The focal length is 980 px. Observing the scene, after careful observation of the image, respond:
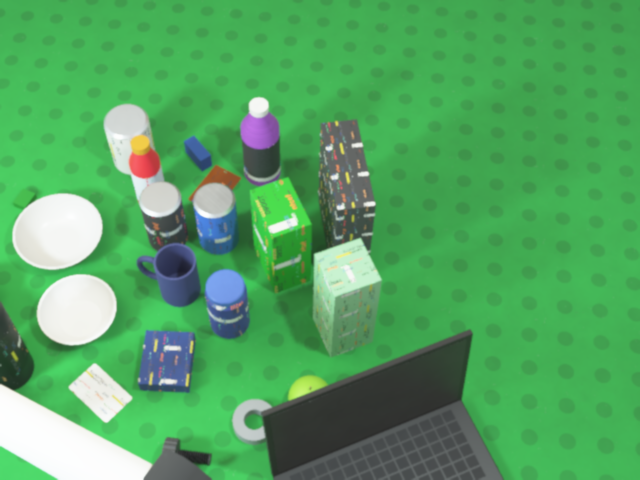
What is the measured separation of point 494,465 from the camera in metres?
1.430

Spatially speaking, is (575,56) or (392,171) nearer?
(392,171)

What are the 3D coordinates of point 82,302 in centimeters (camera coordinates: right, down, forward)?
(-38.1, 10.0, 156.5)

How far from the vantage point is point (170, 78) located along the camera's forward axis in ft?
5.953

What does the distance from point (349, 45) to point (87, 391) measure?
82.0 cm

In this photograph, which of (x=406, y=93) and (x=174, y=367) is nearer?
(x=174, y=367)

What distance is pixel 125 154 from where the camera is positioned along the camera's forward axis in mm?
1645

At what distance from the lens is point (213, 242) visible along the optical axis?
1.582 m

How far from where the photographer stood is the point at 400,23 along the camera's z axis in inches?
74.67

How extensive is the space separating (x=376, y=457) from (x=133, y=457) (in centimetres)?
58.8

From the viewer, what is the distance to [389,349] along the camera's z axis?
5.040ft

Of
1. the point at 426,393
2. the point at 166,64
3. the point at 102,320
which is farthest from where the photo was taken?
the point at 166,64

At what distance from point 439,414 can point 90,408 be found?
527 mm

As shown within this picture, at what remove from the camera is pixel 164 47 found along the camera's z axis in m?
1.854

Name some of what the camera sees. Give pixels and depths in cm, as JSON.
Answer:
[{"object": "bottle", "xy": [144, 164], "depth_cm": 155.9}, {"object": "box", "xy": [345, 296], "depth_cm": 136.6}]

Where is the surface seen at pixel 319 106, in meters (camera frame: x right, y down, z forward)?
(-0.001, -0.244, 1.786)

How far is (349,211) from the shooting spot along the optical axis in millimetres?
1421

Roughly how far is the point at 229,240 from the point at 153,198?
14.4 cm
